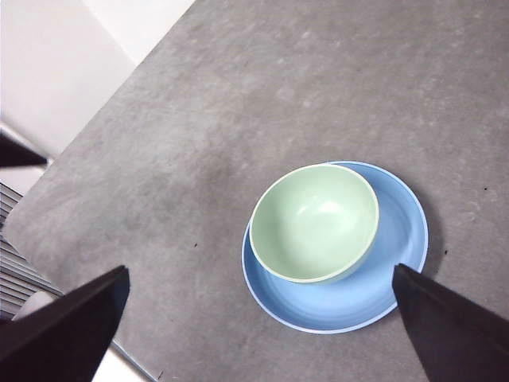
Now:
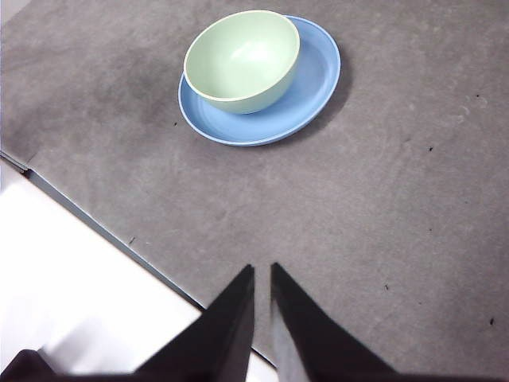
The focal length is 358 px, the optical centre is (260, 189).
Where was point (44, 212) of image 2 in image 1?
hidden
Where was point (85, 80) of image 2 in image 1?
[117, 210]
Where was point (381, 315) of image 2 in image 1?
out of view
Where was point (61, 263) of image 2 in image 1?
out of view
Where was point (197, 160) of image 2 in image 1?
[217, 281]
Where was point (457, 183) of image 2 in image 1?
[482, 289]
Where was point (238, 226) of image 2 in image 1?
[261, 354]
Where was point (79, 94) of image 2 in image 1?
[112, 223]
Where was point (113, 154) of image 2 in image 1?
[142, 282]
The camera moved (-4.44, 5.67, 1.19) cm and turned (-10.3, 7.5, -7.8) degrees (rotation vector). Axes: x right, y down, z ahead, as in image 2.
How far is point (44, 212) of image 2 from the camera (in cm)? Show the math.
Same point in image 1: hidden, so can't triangulate
Depth ≈ 44.8 cm
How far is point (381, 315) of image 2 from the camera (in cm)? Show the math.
Same point in image 1: out of view, so can't triangulate
Depth ≈ 30.7 cm
